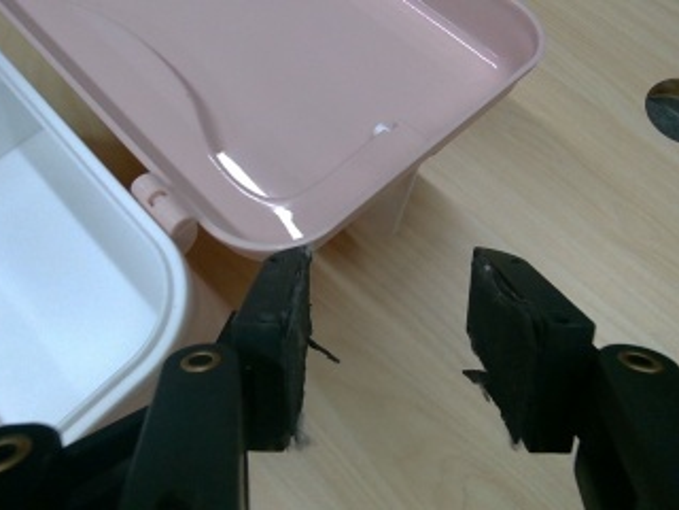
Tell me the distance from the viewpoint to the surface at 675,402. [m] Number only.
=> 0.059
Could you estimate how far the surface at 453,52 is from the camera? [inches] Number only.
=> 7.8
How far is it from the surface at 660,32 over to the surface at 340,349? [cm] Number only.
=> 29.9
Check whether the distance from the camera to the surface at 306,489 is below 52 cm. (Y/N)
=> Y
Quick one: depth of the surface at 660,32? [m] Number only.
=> 0.302
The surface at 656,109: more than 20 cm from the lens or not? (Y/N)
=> Y
